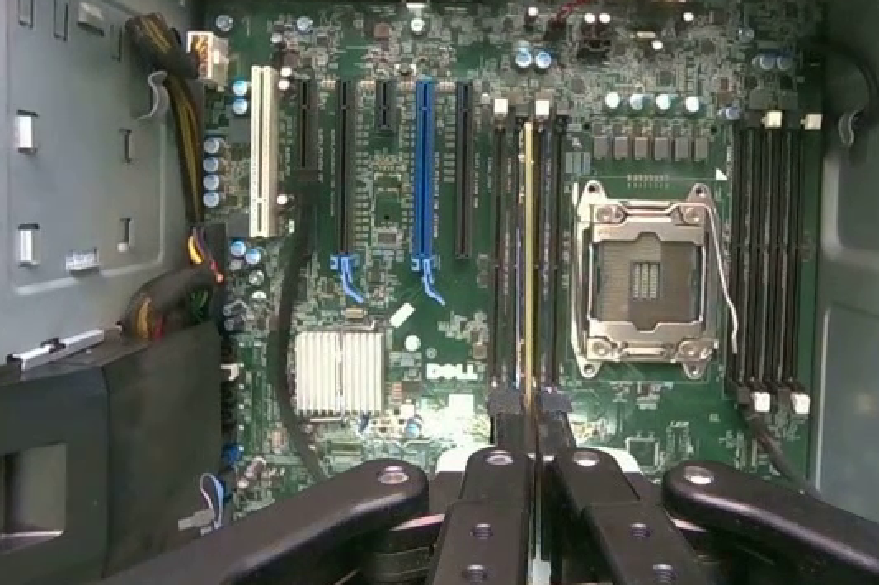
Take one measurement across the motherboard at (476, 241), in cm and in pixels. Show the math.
Real size ≈ 30.7 cm
Edge pixels: (228, 257), (817, 221)
Size in pixels = √((817 − 228)² + (257 − 221)²) = 590 px
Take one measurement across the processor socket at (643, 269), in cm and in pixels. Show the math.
Real size ≈ 8.4 cm
Edge pixels: (643, 200), (643, 361)
Size in pixels = 361 − 200 = 161 px
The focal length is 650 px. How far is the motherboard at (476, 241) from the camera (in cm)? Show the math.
Depth = focal length × real size / size in pixels = 650 × 30.7 / 590 = 33.8 cm
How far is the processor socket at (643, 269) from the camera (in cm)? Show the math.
Depth = focal length × real size / size in pixels = 650 × 8.4 / 161 = 33.9 cm
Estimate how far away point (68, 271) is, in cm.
24.0
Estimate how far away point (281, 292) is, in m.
0.339
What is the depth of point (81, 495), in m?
0.218
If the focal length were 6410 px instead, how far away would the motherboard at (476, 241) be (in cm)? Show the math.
Depth = focal length × real size / size in pixels = 6410 × 30.7 / 590 = 333.5 cm
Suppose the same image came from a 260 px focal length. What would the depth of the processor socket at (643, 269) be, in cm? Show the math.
Depth = focal length × real size / size in pixels = 260 × 8.4 / 161 = 13.6 cm
